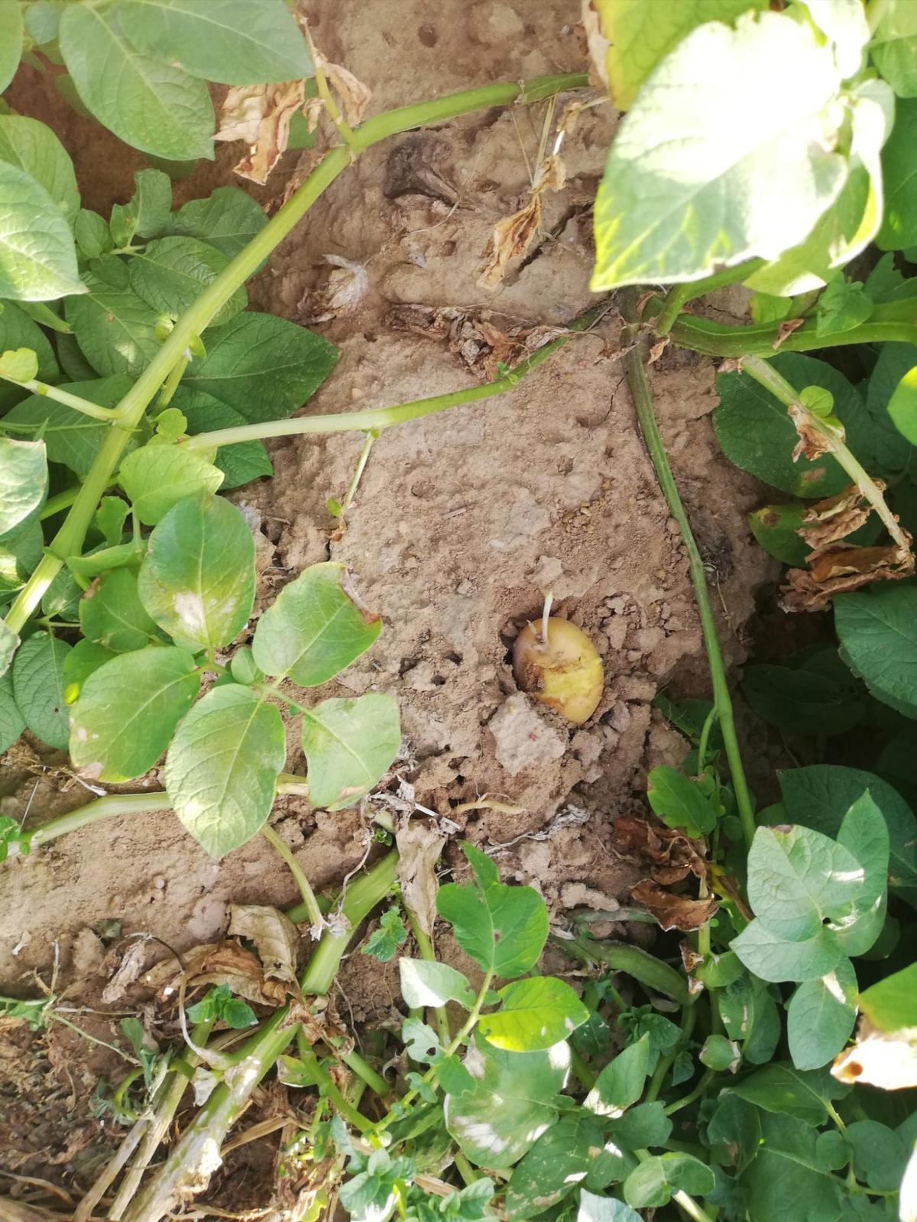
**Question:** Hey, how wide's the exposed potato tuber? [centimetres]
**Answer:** 5 centimeters

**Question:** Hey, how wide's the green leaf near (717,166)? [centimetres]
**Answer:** 6 centimeters

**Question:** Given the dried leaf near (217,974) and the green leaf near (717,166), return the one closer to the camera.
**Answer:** the green leaf

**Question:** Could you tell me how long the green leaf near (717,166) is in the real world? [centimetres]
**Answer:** 8 centimeters

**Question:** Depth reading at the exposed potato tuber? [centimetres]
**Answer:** 53 centimeters

